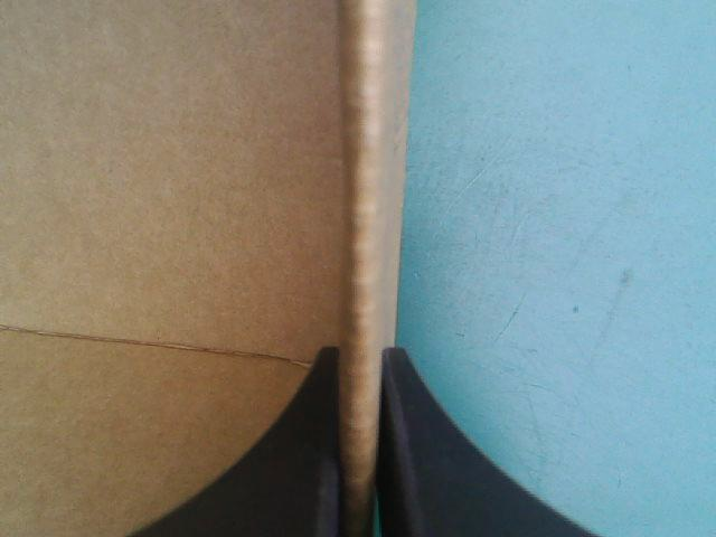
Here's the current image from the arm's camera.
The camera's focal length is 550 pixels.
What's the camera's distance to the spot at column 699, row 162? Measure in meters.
0.361

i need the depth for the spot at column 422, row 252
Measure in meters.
0.370

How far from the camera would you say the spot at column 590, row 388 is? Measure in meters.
0.343

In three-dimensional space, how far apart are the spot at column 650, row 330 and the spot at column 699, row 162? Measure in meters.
0.115

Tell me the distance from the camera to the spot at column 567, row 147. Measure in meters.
0.372

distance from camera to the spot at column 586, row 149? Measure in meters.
0.371

